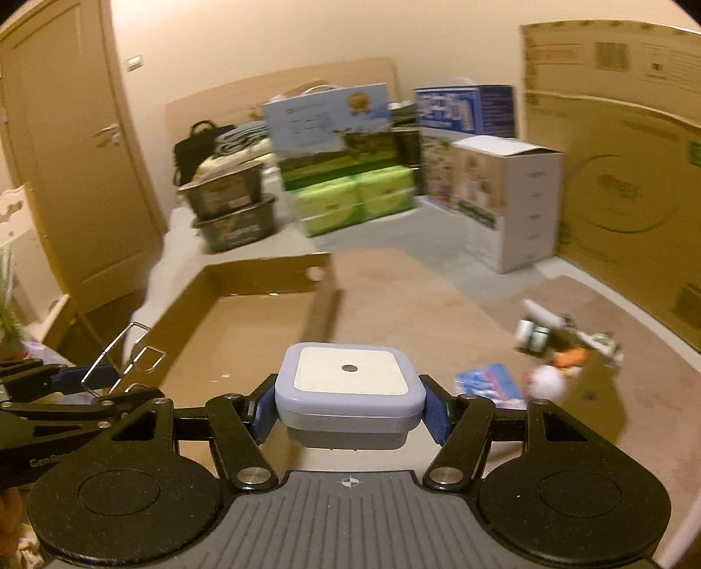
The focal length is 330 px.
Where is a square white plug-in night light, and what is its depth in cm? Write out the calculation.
Pixel: (348, 388)
Edge pixels: (275, 393), (424, 401)
Apparent size = sqrt((424 - 275)^2 + (401 - 393)^2) = 149 px
Actual size: about 5.1 cm
Depth = focal length * actual size / apparent size = 330 * 5.1 / 149 = 11.3 cm
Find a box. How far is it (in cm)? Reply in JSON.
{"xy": [258, 267], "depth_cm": 48.7}
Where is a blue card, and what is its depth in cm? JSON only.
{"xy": [490, 383], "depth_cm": 27.3}
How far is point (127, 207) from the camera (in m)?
1.516
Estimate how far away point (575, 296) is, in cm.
38.6
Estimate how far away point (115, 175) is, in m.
1.397
